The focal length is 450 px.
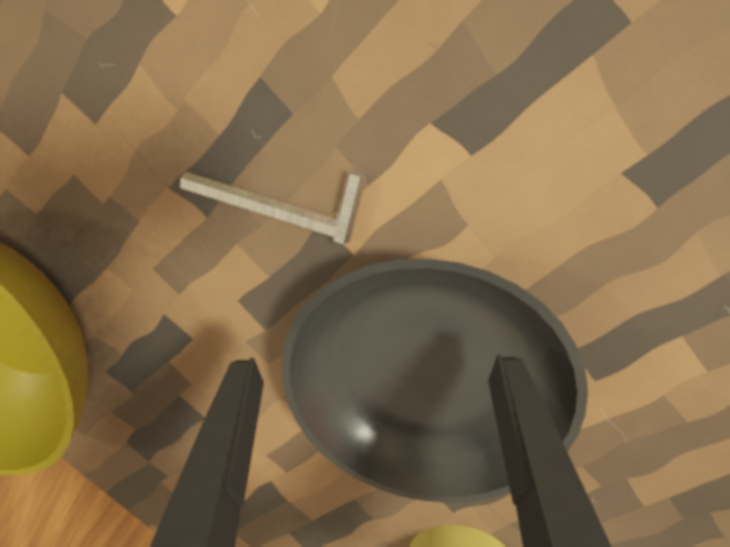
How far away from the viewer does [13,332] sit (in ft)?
0.647

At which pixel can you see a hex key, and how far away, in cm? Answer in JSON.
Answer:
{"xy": [284, 210], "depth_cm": 14.5}

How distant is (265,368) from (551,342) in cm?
10.9

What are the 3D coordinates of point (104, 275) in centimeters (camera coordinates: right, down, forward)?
(-10.4, 0.1, 17.9)

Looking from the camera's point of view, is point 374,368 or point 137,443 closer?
point 374,368

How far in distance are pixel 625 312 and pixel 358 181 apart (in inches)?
3.72

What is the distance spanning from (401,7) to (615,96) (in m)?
0.061

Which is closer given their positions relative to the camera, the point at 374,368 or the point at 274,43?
the point at 274,43

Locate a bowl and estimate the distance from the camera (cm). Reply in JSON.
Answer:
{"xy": [424, 375], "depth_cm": 16.4}

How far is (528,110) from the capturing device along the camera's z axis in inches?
4.87

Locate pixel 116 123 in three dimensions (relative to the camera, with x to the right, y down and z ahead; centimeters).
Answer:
(-8.3, -5.0, 15.0)

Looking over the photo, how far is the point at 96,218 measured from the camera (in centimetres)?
16.8

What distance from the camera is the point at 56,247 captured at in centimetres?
17.7

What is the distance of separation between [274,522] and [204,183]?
173 millimetres

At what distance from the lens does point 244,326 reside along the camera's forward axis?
176 millimetres

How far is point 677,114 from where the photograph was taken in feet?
0.385

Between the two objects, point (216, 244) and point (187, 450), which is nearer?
point (216, 244)

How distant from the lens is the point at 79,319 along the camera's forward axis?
192mm

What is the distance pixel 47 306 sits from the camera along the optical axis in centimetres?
15.5
